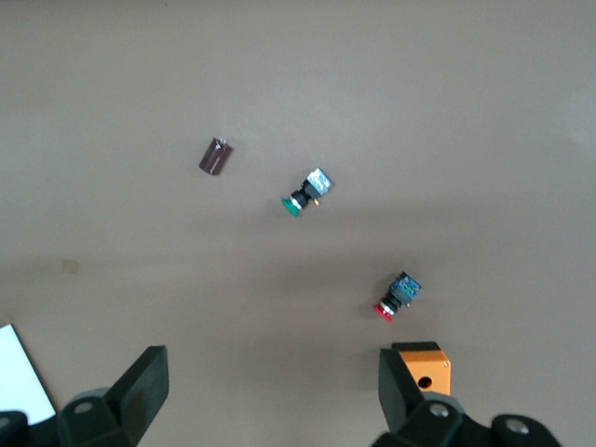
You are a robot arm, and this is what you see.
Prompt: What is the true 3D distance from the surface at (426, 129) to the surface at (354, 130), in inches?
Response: 4.4 inches

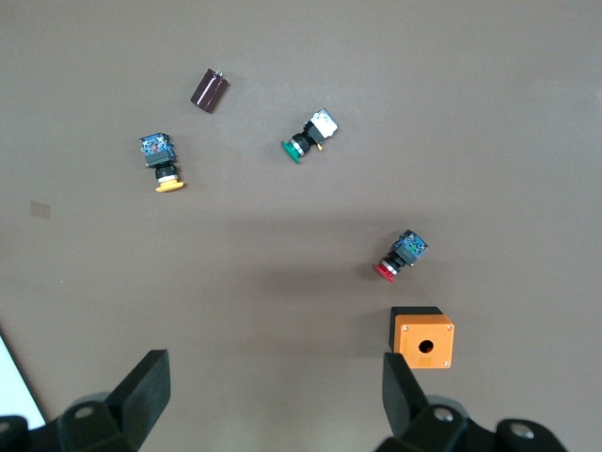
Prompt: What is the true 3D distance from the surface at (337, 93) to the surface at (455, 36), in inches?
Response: 7.1 inches

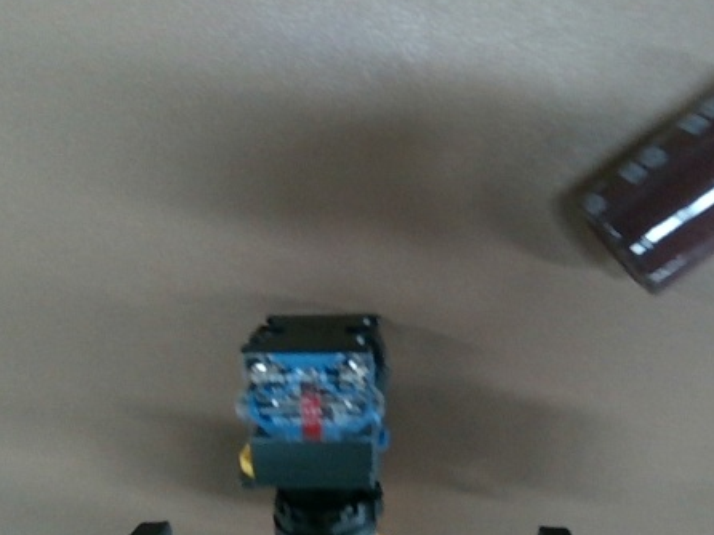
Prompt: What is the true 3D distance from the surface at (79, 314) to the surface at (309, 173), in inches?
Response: 3.1 inches

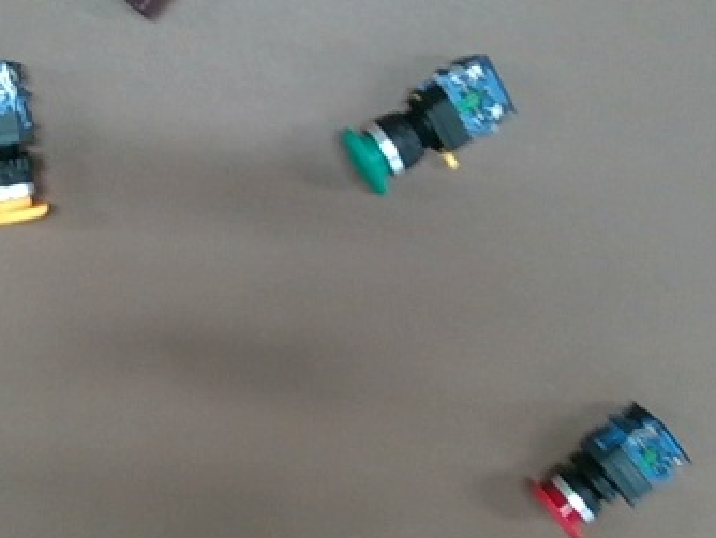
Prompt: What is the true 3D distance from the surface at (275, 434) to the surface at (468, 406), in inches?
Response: 4.3 inches

